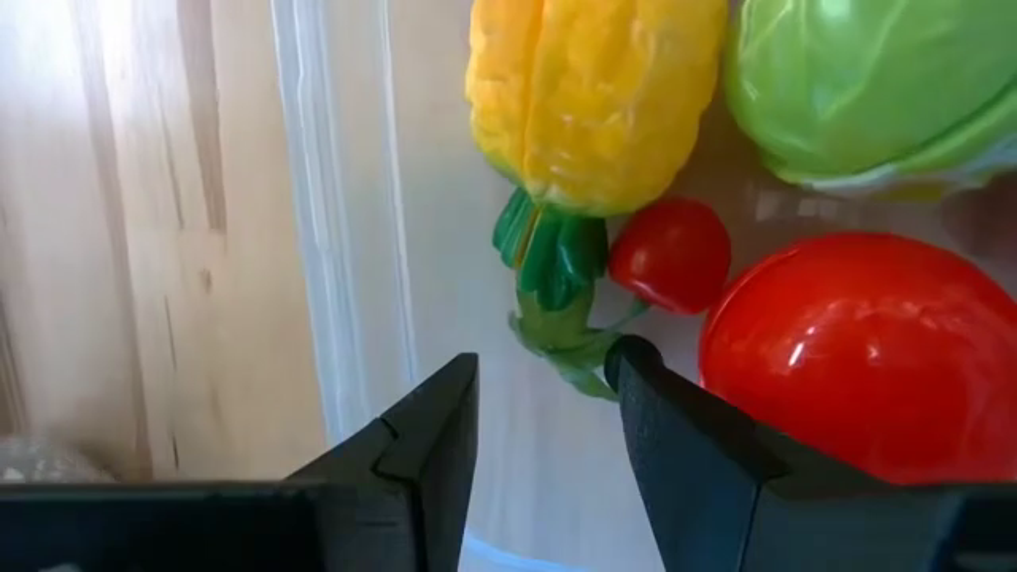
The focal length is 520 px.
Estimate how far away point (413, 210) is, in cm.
14.6
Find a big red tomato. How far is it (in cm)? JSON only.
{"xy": [866, 358], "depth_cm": 8.3}
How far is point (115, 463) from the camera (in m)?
0.199
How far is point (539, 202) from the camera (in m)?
0.101
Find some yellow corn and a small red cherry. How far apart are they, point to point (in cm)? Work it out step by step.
Yellow corn: pixel (588, 97), depth ~ 8.8 cm
Small red cherry: pixel (672, 255), depth ~ 10.7 cm
Difference in the image plane ~ 3.3 cm
Depth difference = 10.7 - 8.8 = 1.9 cm
Total distance = sqrt(difference in the image plane**2 + depth difference**2) = sqrt(3.3**2 + 1.9**2) = 3.8 cm
